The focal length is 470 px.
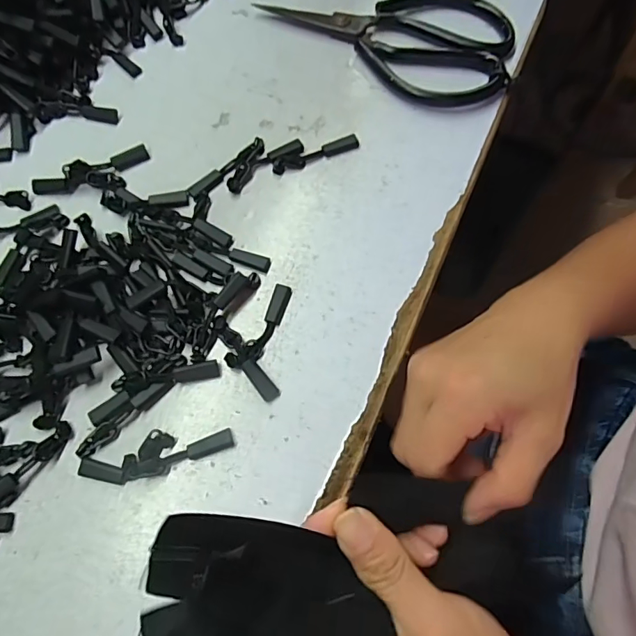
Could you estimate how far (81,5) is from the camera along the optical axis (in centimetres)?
32.2

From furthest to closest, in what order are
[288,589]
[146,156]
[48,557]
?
[146,156], [48,557], [288,589]

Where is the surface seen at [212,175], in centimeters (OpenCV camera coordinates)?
(-6.7, -9.1, 30.0)

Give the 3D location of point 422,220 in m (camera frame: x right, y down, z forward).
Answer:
(0.064, -0.060, 0.289)

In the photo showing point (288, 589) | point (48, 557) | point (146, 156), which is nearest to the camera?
point (288, 589)

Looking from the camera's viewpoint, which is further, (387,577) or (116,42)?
(116,42)

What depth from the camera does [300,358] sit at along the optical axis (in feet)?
0.863

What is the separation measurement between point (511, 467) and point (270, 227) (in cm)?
18.7

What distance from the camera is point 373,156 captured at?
0.999 ft

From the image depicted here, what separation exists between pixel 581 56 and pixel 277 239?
4.457 feet

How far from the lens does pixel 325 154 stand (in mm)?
306

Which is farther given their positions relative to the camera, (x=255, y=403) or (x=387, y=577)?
(x=255, y=403)

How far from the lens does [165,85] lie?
333 millimetres

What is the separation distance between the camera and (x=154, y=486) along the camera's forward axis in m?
0.242

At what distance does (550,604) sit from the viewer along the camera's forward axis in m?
0.280

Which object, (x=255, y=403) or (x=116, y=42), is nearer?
(x=255, y=403)

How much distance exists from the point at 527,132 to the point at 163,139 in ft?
4.028

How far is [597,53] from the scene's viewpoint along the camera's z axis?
124.0 centimetres

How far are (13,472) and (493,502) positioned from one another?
0.236m

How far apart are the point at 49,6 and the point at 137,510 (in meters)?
0.323

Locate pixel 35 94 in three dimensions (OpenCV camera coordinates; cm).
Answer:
(-19.1, -15.1, 31.8)

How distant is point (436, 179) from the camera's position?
0.299m

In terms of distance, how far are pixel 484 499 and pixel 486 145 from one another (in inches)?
8.63
